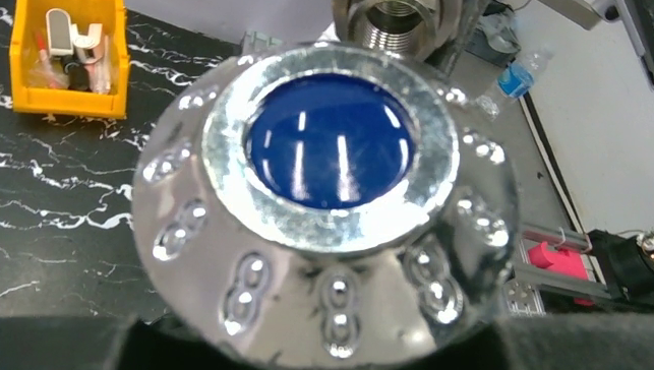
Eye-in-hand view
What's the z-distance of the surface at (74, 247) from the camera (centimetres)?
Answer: About 48.2 cm
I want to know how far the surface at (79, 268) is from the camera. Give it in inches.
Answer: About 18.6 in
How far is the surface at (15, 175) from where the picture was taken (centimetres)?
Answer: About 49.4 cm
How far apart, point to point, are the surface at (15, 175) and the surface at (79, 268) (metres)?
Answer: About 0.134 m
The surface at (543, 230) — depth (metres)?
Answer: About 0.865 m
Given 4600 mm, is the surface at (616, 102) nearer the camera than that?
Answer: Yes
